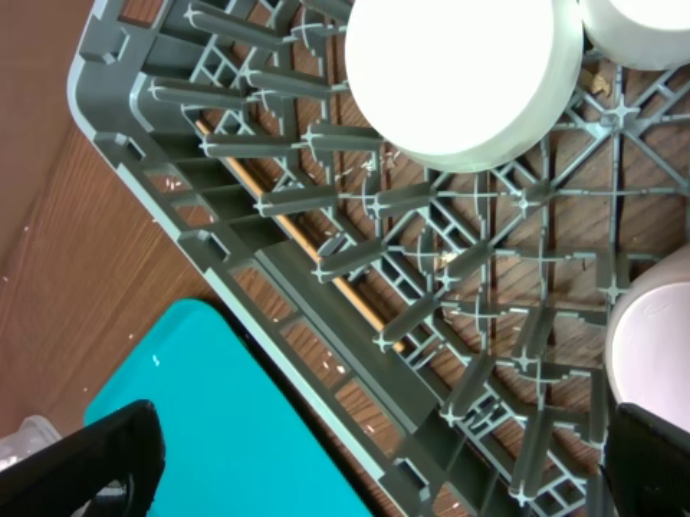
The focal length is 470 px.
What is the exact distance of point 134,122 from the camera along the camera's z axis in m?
0.35

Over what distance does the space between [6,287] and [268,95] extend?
49.7 centimetres

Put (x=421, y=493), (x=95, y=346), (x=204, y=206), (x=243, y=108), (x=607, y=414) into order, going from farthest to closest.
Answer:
(x=95, y=346), (x=243, y=108), (x=204, y=206), (x=421, y=493), (x=607, y=414)

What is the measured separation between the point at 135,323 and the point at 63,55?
26.2 cm

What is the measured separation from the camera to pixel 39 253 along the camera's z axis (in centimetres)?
57.0

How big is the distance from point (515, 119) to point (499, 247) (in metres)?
0.11

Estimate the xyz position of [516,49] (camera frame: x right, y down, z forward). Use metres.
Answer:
(0.072, -0.087, 0.188)

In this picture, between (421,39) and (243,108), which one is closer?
(421,39)

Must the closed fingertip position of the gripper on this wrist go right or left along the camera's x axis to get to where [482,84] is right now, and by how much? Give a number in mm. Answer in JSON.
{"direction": "right", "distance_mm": 52}

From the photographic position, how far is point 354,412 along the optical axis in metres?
0.31

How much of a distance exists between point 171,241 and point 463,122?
1.090 ft

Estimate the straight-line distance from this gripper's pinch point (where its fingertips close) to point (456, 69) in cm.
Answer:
16.4

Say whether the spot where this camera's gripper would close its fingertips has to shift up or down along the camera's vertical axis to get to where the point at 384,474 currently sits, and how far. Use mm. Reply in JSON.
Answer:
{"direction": "down", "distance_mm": 86}

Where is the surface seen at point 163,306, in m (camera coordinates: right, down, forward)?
(-0.179, 0.048, 0.480)

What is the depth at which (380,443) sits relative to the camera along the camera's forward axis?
0.988 ft

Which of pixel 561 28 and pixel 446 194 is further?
pixel 446 194

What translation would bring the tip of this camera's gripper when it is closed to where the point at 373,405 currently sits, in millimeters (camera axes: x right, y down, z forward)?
(12, 65, 221)

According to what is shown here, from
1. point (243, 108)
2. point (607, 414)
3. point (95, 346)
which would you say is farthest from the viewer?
point (95, 346)

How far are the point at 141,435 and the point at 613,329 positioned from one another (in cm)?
20.2

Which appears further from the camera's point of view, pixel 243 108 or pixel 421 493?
pixel 243 108

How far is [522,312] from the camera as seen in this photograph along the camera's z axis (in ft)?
0.94

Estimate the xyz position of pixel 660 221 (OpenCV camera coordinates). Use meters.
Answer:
(0.177, -0.021, 0.246)

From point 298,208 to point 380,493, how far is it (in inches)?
9.99

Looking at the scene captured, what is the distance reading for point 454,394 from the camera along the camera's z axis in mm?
254

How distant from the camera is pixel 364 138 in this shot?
284 millimetres

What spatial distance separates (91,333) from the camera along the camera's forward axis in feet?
1.81

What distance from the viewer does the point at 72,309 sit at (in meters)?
0.56
